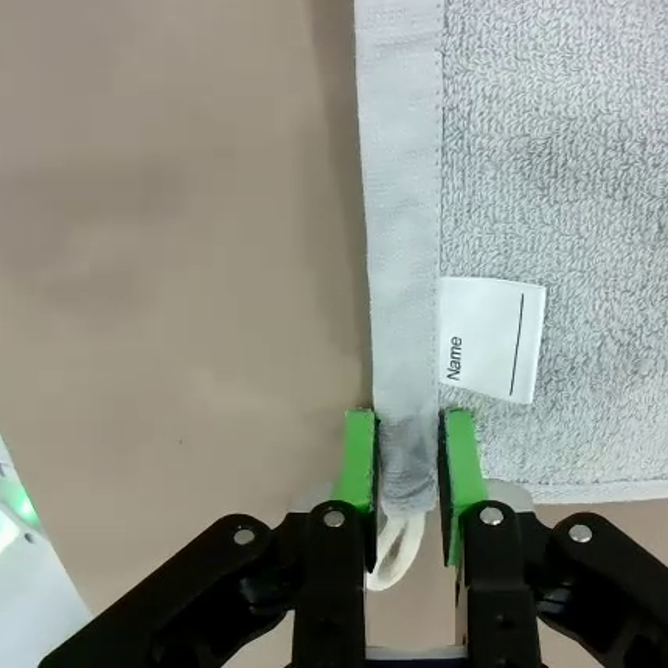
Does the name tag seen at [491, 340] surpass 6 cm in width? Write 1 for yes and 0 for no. 0
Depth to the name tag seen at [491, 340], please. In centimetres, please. ~14.0 cm.
